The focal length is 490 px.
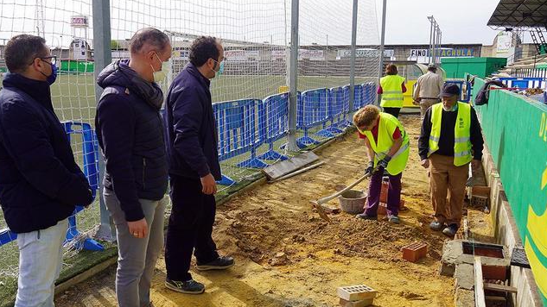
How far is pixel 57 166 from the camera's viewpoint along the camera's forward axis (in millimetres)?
2350

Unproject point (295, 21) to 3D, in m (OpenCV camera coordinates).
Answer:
(0.38, -2.36, 8.92)

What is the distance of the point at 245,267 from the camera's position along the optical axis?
15.0 ft

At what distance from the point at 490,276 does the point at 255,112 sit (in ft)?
15.9

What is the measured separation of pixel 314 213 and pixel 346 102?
29.6 feet

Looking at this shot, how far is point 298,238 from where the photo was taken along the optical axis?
5374 mm

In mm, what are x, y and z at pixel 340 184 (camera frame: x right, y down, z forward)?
(1043, 500, 7905)

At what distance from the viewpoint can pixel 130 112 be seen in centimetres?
271

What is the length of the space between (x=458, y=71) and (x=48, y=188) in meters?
35.7

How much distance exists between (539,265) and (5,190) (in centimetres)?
313

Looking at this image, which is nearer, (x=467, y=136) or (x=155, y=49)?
(x=155, y=49)

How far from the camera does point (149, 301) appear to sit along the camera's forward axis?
3.48 m

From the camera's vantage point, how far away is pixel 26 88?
7.89 ft

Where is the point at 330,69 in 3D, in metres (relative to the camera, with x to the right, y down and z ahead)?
(1.73, -2.59, 15.42)

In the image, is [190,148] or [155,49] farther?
[190,148]

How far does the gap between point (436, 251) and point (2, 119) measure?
432 centimetres

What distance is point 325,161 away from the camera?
9.67 metres

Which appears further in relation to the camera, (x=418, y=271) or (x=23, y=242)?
(x=418, y=271)

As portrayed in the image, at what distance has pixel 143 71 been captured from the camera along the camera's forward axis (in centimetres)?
289

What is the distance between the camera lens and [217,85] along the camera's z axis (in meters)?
8.13

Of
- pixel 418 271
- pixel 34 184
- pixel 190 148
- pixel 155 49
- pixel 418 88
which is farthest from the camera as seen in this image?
pixel 418 88

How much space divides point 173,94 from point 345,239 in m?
2.67

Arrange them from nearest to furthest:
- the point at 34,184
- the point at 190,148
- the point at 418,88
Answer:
the point at 34,184 → the point at 190,148 → the point at 418,88
